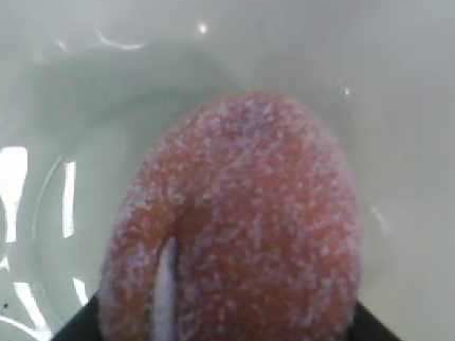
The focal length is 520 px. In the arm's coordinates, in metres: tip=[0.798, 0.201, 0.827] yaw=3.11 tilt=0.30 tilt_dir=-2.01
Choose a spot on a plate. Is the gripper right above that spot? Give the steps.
Plate: at (1, 77)
Spot straight below the gripper: (222, 324)
Gap right in the picture ≈ -0.054 m
Gap up in the picture ≈ 0.058 m
Picture right, in the arm's axes = (cos(yaw), sin(yaw)) = (cos(3.11), sin(3.11)) = (-1.000, 0.032)
Picture up, in the arm's axes = (-sin(yaw), cos(yaw)) = (-0.032, -1.000)
Move = gap right · picture right + gap up · picture up = -0.054 · (-1.000, 0.032) + 0.058 · (-0.032, -1.000) = (0.052, -0.060) m
Goal = tip + move = (0.798, 0.201) + (0.052, -0.060) = (0.850, 0.141) m
Distance to move = √(0.052² + (-0.060)²) = 0.079 m
Lined up (within 0.02 m)? 0.079 ≥ 0.02, so no
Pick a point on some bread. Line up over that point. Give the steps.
Bread: at (243, 257)
Spot straight below the gripper: (222, 324)
Gap right in the picture ≈ 0.000 m
Gap up in the picture ≈ 0.022 m
Picture right, in the arm's axes = (cos(yaw), sin(yaw)) = (cos(3.11), sin(3.11)) = (-1.000, 0.032)
Picture up, in the arm's axes = (-sin(yaw), cos(yaw)) = (-0.032, -1.000)
Move = gap right · picture right + gap up · picture up = 0.000 · (-1.000, 0.032) + 0.022 · (-0.032, -1.000) = (-0.001, -0.022) m
Goal = tip + move = (0.798, 0.201) + (-0.001, -0.022) = (0.797, 0.179) m
Distance to move = √((-0.001)² + (-0.022)²) = 0.022 m
Lined up to begin with (within 0.02 m)? 0.022 ≥ 0.02, so no
